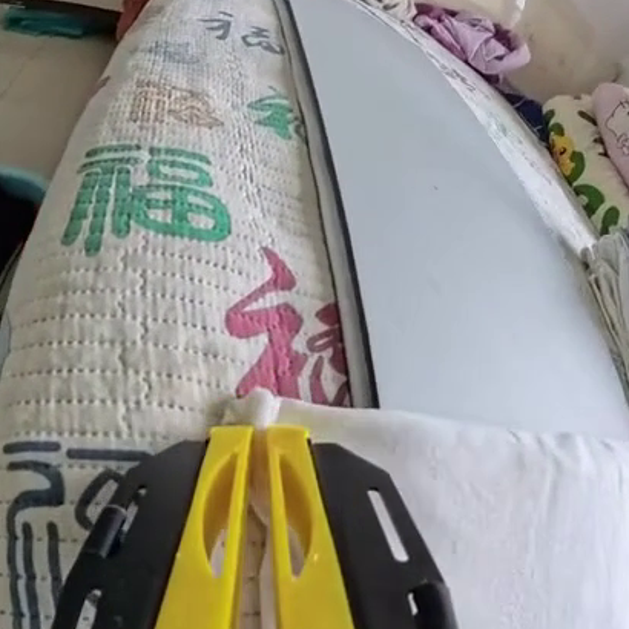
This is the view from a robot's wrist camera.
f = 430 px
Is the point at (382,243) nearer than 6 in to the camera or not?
no
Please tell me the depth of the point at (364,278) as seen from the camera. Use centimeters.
27.0 cm
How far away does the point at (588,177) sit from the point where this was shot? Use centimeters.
137.0 cm
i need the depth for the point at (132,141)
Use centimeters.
26.8 cm
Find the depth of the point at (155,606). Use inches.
2.3 in
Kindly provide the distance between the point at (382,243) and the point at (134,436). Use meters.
0.221 m
